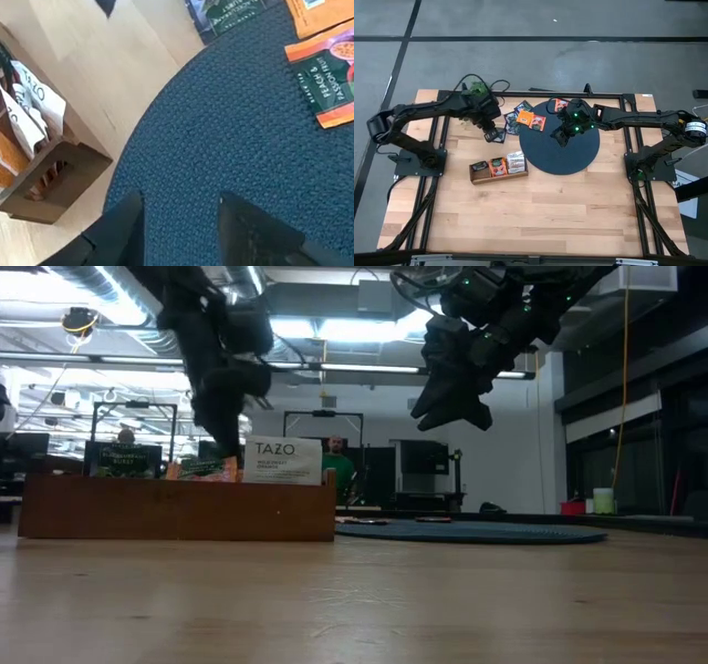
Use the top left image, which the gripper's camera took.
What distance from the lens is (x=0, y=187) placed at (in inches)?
9.53

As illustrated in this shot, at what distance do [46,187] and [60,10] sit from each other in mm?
209

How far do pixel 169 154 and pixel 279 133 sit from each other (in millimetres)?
79

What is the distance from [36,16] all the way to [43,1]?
0.064 feet

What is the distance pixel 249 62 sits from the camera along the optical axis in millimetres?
269

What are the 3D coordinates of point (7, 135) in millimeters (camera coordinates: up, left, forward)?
(-2, 144, 290)

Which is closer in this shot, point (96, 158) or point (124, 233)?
point (124, 233)

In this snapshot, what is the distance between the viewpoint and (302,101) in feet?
0.80

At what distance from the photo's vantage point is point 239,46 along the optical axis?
10.89 inches

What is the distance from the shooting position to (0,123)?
0.29 metres

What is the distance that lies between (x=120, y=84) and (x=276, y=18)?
0.14m

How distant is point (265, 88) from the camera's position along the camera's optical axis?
0.26 m

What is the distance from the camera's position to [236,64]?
0.27 metres

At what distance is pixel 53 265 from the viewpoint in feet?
0.20

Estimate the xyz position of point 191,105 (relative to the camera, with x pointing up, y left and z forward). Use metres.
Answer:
(0.020, -0.010, 0.275)

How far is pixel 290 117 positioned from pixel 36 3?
0.31 meters

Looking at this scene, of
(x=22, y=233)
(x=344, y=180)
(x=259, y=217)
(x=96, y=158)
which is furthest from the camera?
(x=22, y=233)

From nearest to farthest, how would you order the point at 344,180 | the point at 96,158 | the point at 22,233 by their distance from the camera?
the point at 344,180 < the point at 96,158 < the point at 22,233

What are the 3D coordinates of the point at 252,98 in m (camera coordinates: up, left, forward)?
(0.024, -0.053, 0.259)

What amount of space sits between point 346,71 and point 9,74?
255 millimetres

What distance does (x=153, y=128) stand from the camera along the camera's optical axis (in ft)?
0.92

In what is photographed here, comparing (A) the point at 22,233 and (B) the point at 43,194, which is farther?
(A) the point at 22,233

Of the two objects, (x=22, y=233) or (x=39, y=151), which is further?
(x=22, y=233)
